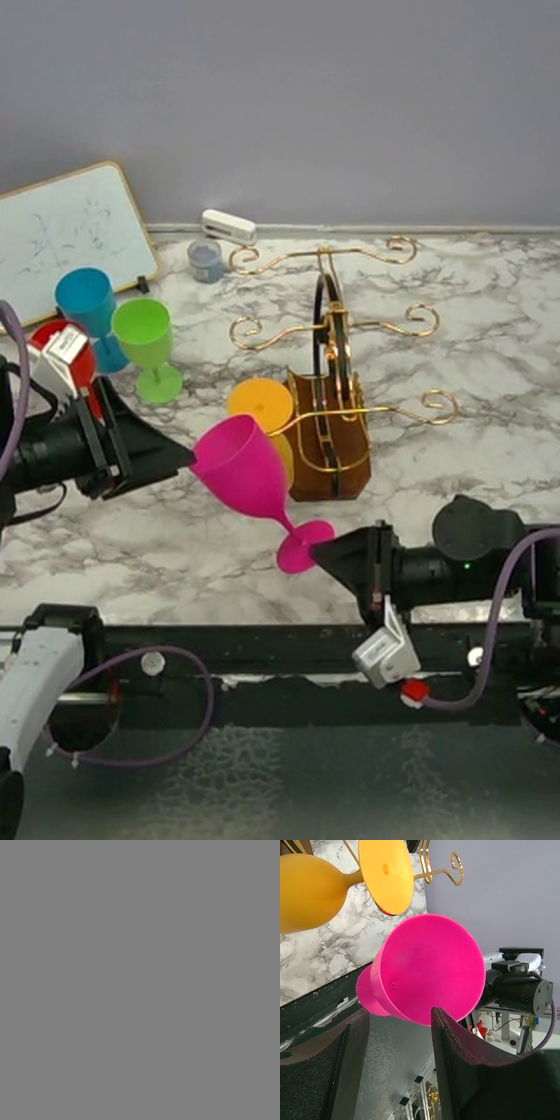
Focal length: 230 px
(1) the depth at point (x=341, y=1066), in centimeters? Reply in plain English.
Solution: The camera is 8.3 cm from point (x=341, y=1066).
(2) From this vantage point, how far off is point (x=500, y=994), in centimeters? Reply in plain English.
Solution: Roughly 38.2 cm from the viewpoint.
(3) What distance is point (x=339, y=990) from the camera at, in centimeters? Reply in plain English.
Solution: 51.2 cm from the camera.
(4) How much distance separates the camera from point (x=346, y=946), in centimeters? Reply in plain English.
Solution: 52.0 cm, roughly.
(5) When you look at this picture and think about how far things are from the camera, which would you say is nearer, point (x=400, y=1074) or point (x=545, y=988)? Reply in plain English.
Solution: Point (x=545, y=988), I think.
